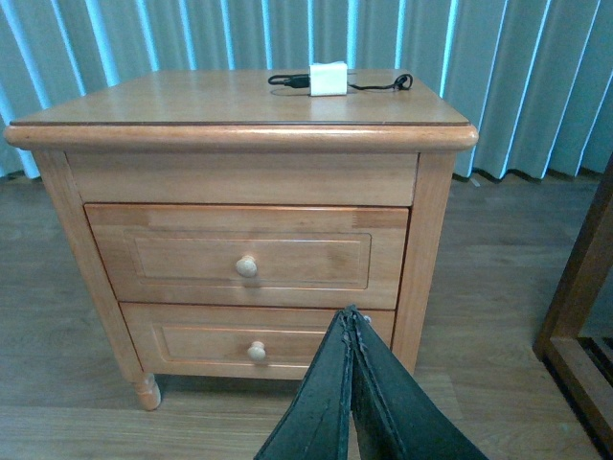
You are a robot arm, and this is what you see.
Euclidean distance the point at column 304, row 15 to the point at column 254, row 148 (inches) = 42.5
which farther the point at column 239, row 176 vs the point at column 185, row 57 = point at column 185, row 57
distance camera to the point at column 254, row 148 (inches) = 14.7
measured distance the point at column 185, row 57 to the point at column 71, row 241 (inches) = 40.4
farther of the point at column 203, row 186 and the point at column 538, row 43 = point at column 538, row 43
